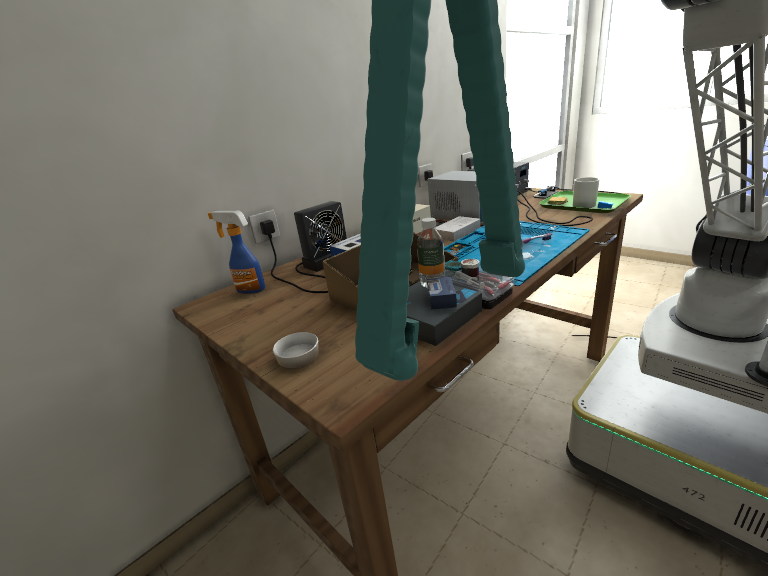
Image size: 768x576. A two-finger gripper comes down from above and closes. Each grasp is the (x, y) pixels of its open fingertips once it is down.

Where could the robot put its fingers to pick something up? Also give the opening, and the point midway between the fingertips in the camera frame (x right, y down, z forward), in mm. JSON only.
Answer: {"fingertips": [[275, 368], [323, 353]], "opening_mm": 90, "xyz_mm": [-157, 137, 717]}

